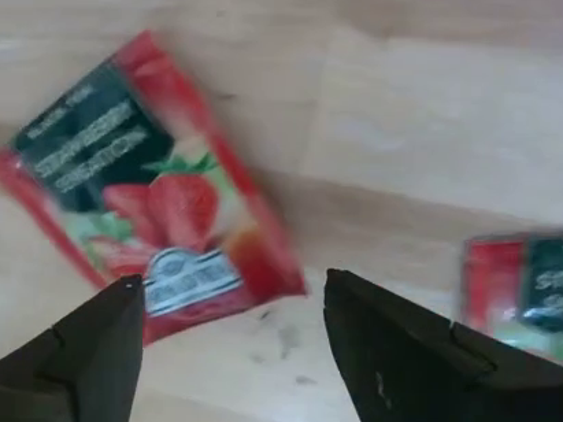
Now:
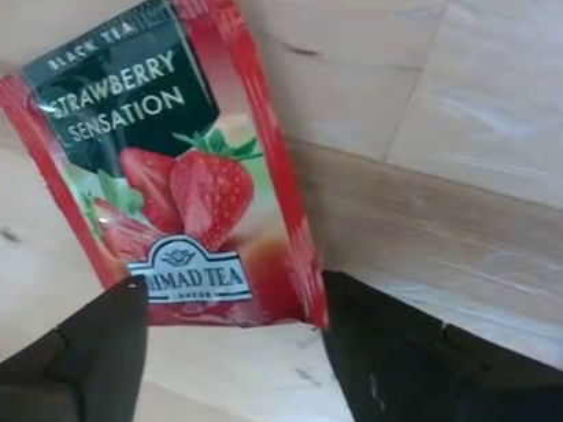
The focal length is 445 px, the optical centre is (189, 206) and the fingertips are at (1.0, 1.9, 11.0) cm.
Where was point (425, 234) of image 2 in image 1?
[335, 229]
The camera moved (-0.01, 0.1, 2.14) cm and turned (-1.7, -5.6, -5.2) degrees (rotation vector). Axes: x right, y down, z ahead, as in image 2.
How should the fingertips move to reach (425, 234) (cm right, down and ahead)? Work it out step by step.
In image 1: (335, 229)
Lens distortion: small
With the camera's turn undone = (335, 229) rotated by (1.7, 5.6, 5.2) degrees = (382, 232)
Shift in x = 382 - 425 = -43 px
Pixels from centre = 382 - 189 = 193 px
Depth = (focal length * move right - pixels from centre * move ahead) / shift = (445 * (-0.01) - 193 * 2.14) / (-43) = (-4.45 - 413.02) / (-43) = -417.47 / (-43) = 9.7 cm
Right of the camera = (x - centre x) * depth / focal length = (425 - 189) * 9.7 / 445 = 5.1 cm
Down from the camera = (y - centre y) * depth / focal length = (234 - 206) * 9.7 / 445 = 0.6 cm
Offset = (right, down, depth) - fingertips = (5.1, 0.6, 9.7) - (1.0, 1.9, 11.0) = (4.1, -1.3, -1.3) cm
Would the fingertips close on that exact spot? maybe
